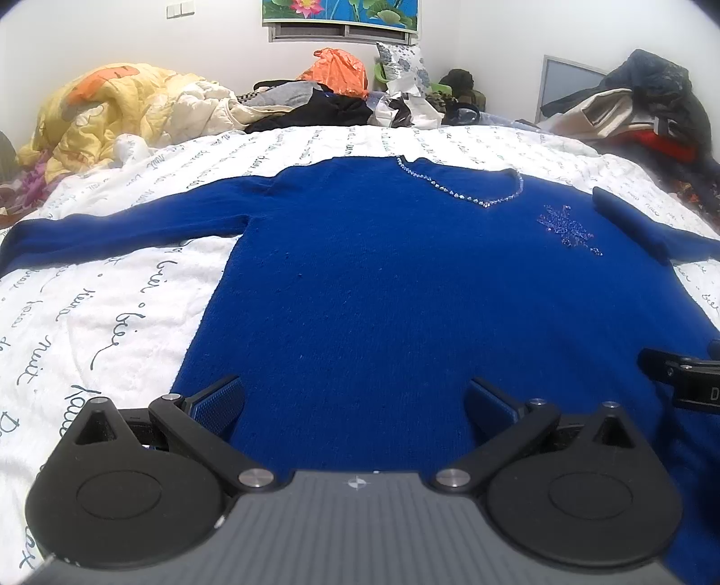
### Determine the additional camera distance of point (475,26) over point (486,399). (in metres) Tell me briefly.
Close to 1.838 m.

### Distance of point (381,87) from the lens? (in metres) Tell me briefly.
2.081 m or so.

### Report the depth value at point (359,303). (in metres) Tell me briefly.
Close to 0.189 m.

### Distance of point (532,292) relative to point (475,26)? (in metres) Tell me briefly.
About 3.028 m apart.

